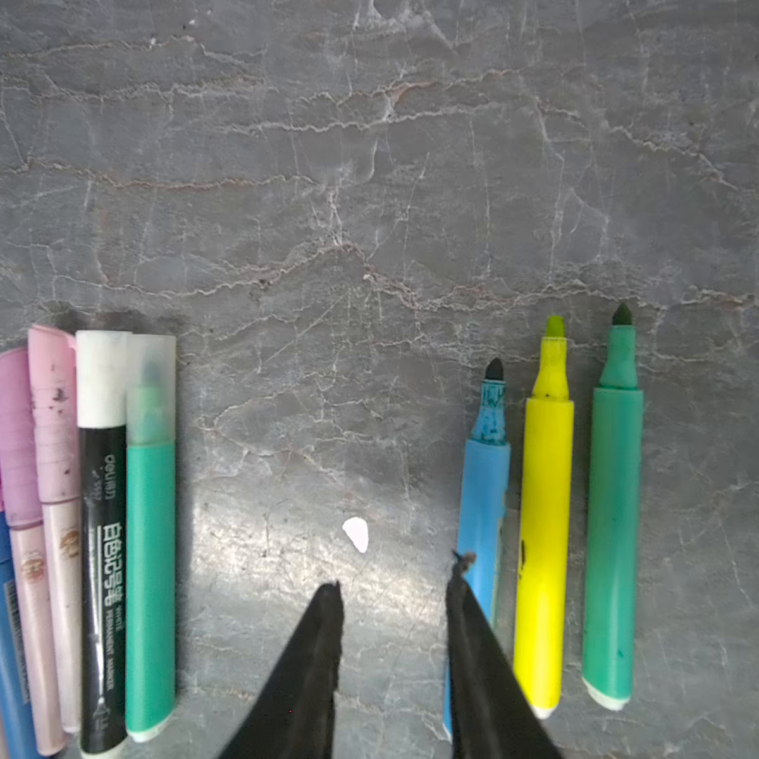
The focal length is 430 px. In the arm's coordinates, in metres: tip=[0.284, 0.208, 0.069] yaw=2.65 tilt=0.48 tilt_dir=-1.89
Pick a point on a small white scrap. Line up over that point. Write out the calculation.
Small white scrap: at (355, 525)
Going straight down, the gripper lands at: (399, 515)
Offset right in the picture ≈ -0.016 m
Offset up in the picture ≈ -0.003 m
Picture right, in the arm's axes = (cos(yaw), sin(yaw)) = (cos(2.65), sin(2.65)) = (-0.882, 0.472)
Picture up, in the arm's axes = (-sin(yaw), cos(yaw)) = (-0.472, -0.882)
Move = offset right · picture right + offset up · picture up = -0.016 · (-0.882, 0.472) + (-0.003) · (-0.472, -0.882) = (0.016, -0.005) m
Goal = tip + move = (0.284, 0.208) + (0.016, -0.005) = (0.300, 0.203) m
Distance to move = √(0.016² + (-0.005)²) = 0.017 m
Lined up already (within 0.02 m)? 0.017 < 0.02, so yes
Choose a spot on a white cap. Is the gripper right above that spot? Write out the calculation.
White cap: at (102, 362)
Going straight down, the gripper lands at: (399, 515)
Offset right in the picture ≈ -0.099 m
Offset up in the picture ≈ 0.052 m
Picture right, in the arm's axes = (cos(yaw), sin(yaw)) = (cos(2.65), sin(2.65)) = (-0.882, 0.472)
Picture up, in the arm's axes = (-sin(yaw), cos(yaw)) = (-0.472, -0.882)
Move = offset right · picture right + offset up · picture up = -0.099 · (-0.882, 0.472) + 0.052 · (-0.472, -0.882) = (0.063, -0.093) m
Goal = tip + move = (0.284, 0.208) + (0.063, -0.093) = (0.347, 0.115) m
Distance to move = √(0.063² + (-0.093)²) = 0.112 m
Lined up (within 0.02 m)? 0.112 ≥ 0.02, so no
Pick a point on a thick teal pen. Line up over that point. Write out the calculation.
Thick teal pen: at (152, 349)
Going straight down, the gripper lands at: (399, 515)
Offset right in the picture ≈ -0.085 m
Offset up in the picture ≈ 0.057 m
Picture right, in the arm's axes = (cos(yaw), sin(yaw)) = (cos(2.65), sin(2.65)) = (-0.882, 0.472)
Picture up, in the arm's axes = (-sin(yaw), cos(yaw)) = (-0.472, -0.882)
Move = offset right · picture right + offset up · picture up = -0.085 · (-0.882, 0.472) + 0.057 · (-0.472, -0.882) = (0.048, -0.090) m
Goal = tip + move = (0.284, 0.208) + (0.048, -0.090) = (0.332, 0.118) m
Distance to move = √(0.048² + (-0.090)²) = 0.102 m
Lined up already (within 0.02 m)? 0.102 ≥ 0.02, so no
